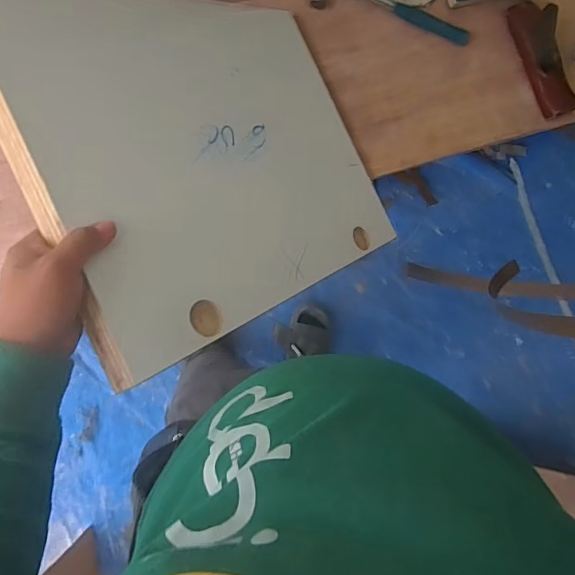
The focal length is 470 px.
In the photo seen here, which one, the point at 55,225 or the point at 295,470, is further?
the point at 55,225

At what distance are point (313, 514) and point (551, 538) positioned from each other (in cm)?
11.0

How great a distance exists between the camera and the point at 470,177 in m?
1.376

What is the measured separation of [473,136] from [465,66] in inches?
4.62

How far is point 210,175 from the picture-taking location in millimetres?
575

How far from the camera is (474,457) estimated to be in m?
0.268

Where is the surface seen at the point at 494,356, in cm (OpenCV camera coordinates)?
(61.8, 19.6, 139.6)

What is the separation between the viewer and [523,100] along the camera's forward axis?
744 mm

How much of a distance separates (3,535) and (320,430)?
0.806ft

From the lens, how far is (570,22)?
0.741 m

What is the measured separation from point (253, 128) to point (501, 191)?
1.087 meters

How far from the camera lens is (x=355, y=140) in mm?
721

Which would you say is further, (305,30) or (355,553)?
(305,30)

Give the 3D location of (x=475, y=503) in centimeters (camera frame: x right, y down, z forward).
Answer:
(9.3, 10.4, 23.7)

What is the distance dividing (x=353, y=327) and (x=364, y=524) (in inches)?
45.81

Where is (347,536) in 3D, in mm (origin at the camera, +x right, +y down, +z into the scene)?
(28, 113, 226)

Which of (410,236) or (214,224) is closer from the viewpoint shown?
(214,224)

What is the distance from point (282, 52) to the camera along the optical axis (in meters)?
0.612

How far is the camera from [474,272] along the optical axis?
1414 mm

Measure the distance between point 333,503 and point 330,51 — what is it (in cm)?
68.0

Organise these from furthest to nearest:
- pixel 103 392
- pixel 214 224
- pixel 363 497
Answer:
1. pixel 103 392
2. pixel 214 224
3. pixel 363 497

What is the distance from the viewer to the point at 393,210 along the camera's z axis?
4.446 ft

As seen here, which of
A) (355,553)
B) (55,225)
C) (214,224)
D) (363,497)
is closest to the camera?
(355,553)
